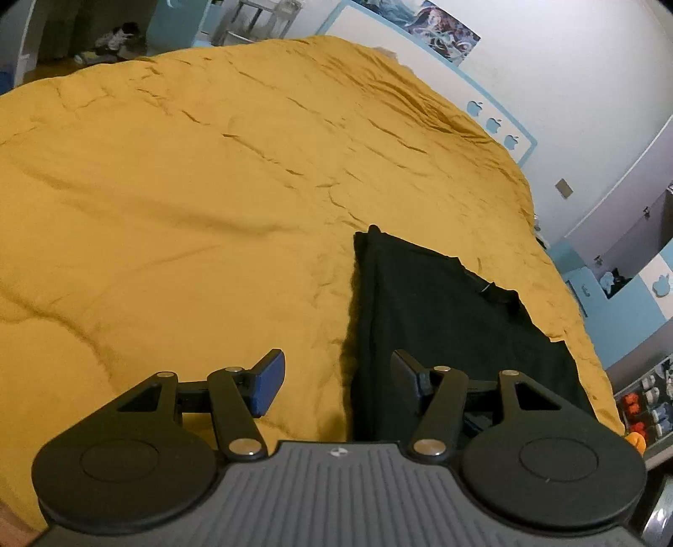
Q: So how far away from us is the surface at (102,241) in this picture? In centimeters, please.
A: 16.9
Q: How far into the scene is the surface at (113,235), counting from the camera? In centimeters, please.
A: 17.8
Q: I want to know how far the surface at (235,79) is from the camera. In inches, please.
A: 21.0
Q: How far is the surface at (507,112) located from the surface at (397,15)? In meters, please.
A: 0.973
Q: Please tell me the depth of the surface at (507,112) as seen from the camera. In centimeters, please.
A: 166.8
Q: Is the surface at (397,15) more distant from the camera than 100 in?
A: No
